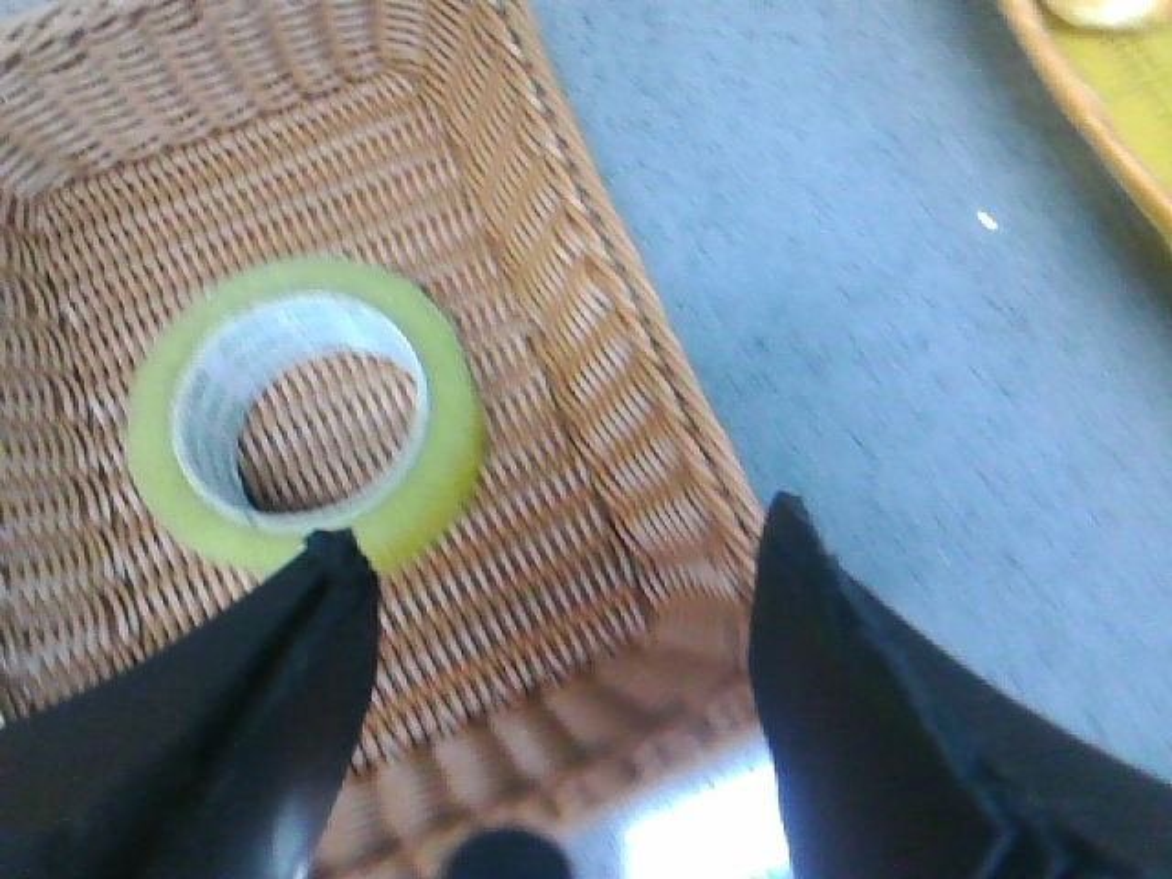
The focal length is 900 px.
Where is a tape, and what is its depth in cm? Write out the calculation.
Position in the image: (279, 315)
Edge pixels: (128, 418), (480, 412)
Size in pixels = sqrt((480 - 128)**2 + (418 - 412)**2) = 352 px
Physical size ~ 11.3 cm
Distance = focal length * physical size / size in pixels = 900 * 11.3 / 352 = 28.9 cm
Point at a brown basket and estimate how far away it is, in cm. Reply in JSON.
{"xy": [189, 141], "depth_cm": 38.0}
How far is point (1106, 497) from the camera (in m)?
0.350
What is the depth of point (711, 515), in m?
0.284
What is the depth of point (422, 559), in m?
0.330
